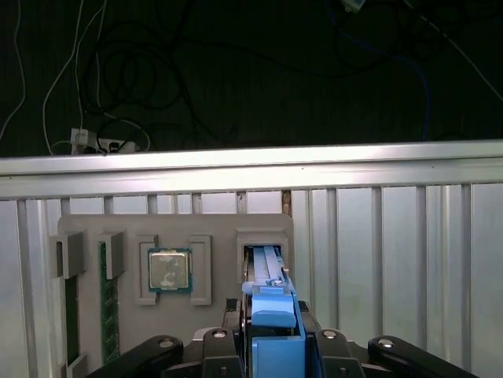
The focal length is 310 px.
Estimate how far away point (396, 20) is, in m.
1.081
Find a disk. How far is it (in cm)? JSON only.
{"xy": [271, 315], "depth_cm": 12.7}
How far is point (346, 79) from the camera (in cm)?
109.2
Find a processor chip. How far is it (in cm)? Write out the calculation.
Location: (169, 270)
Opposite edges: (148, 270), (190, 270)
Span in pixels = 190 − 148 = 42 px
Actual span ≈ 3.6 cm
Distance = focal length × actual span ÷ span in pixels = 310 × 3.6 ÷ 42 = 26.6 cm
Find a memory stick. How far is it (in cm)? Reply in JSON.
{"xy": [108, 299], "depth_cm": 25.6}
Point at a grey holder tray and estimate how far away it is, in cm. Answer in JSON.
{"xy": [212, 228], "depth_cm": 27.0}
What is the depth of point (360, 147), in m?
0.273
